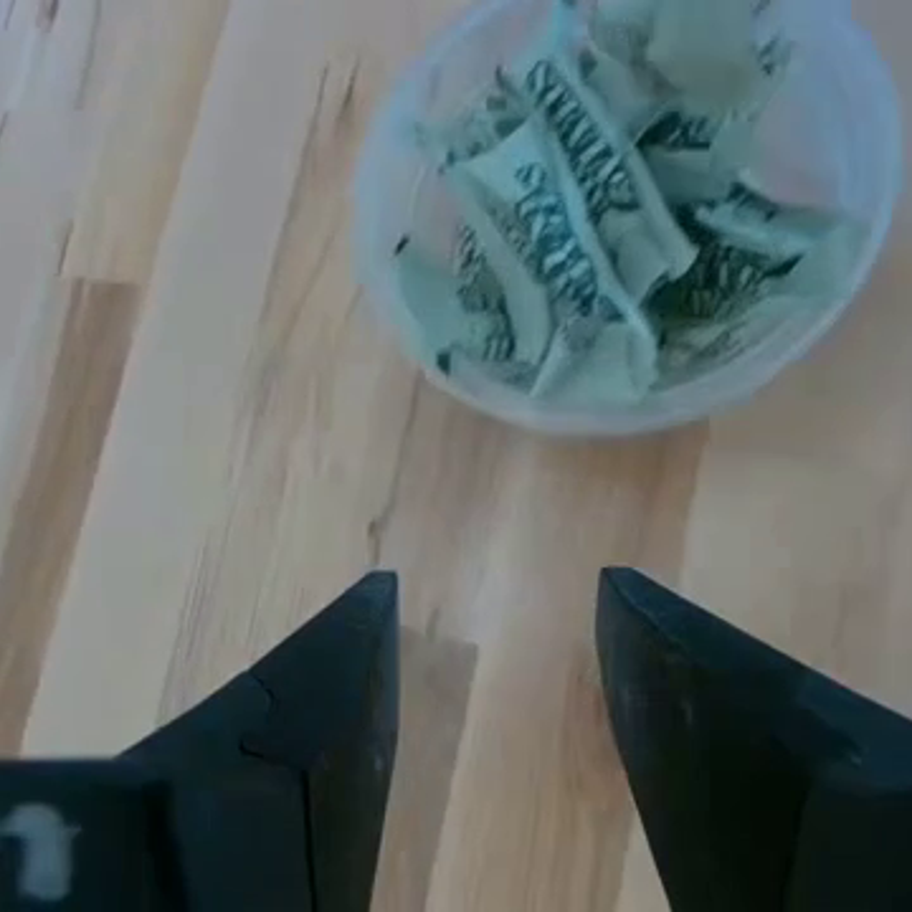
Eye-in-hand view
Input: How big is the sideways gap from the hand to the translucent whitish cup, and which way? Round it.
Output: Right 0.07 m.
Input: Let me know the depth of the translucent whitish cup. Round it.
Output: 0.16 m.
